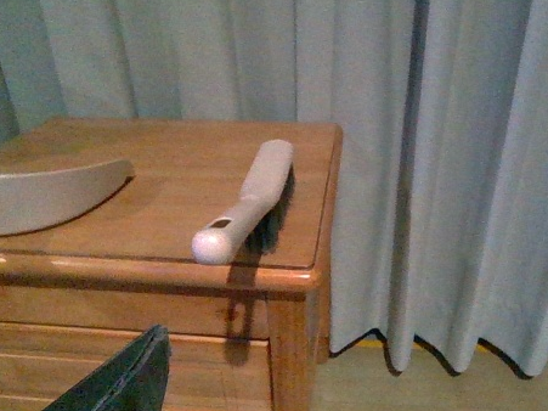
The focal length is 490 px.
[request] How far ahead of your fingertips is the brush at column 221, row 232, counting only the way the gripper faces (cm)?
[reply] 19.4 cm
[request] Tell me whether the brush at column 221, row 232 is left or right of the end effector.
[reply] Left
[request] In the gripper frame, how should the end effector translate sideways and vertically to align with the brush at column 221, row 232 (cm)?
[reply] Left: 7.4 cm / down: 8.5 cm
